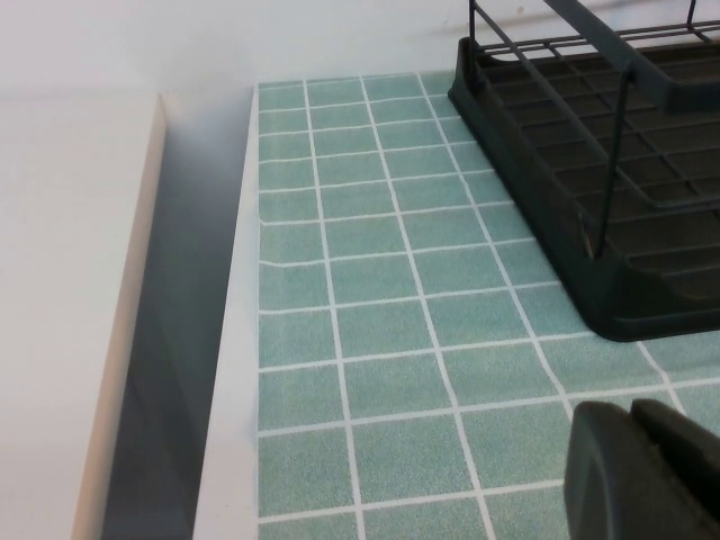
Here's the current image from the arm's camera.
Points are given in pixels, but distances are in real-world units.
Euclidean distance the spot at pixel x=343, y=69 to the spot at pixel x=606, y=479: 20.0 inches
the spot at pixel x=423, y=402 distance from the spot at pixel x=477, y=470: 1.6 inches
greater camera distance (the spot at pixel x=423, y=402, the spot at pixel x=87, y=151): The spot at pixel x=87, y=151
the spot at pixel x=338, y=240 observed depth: 15.4 inches
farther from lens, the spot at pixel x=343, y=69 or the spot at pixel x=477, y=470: The spot at pixel x=343, y=69
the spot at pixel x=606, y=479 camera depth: 3.5 inches
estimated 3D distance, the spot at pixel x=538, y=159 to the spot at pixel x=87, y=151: 12.1 inches
